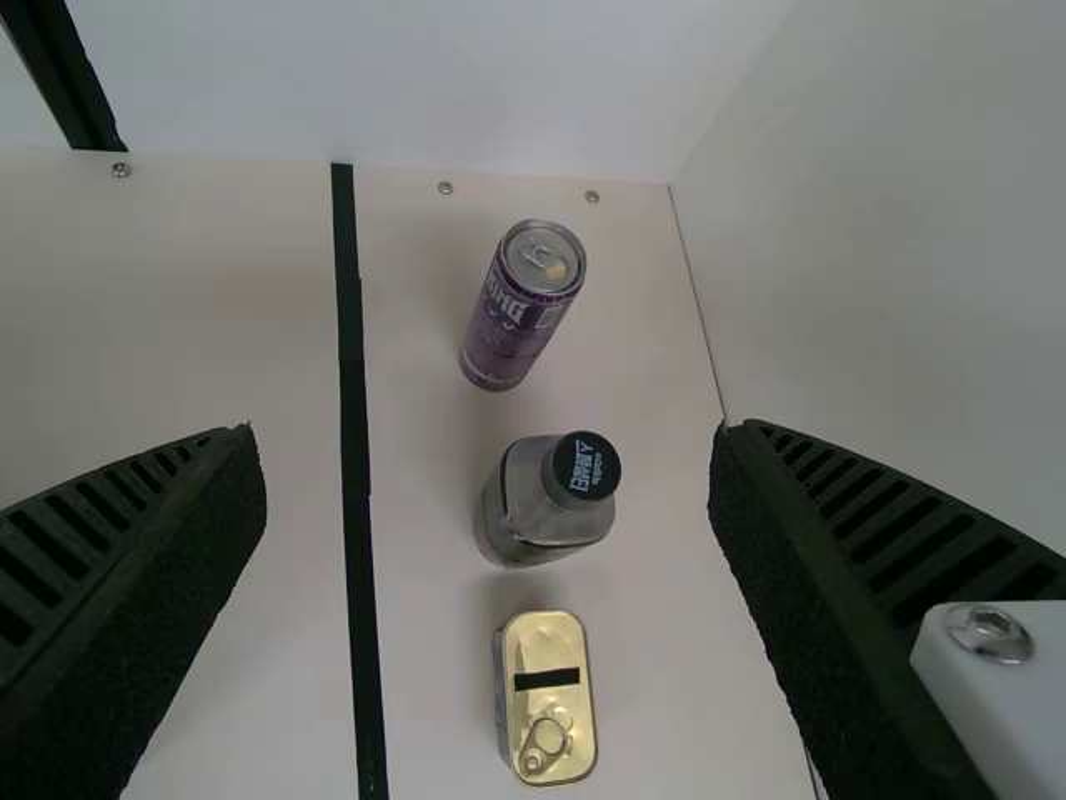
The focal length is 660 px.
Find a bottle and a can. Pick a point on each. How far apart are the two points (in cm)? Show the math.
Bottle: pixel (545, 509), depth ~ 35.6 cm
Can: pixel (535, 279), depth ~ 39.4 cm
Offset across the image ~ 13.2 cm
Depth offset = 39.4 - 35.6 = 3.8 cm
Total distance = sqrt(offset across the image**2 + depth offset**2) = sqrt(13.2**2 + 3.8**2) = 13.7 cm
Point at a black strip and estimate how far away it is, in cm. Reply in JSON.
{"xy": [42, 32], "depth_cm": 42.0}
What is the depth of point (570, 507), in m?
0.34
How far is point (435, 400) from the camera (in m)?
0.51
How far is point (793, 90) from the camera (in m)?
0.48
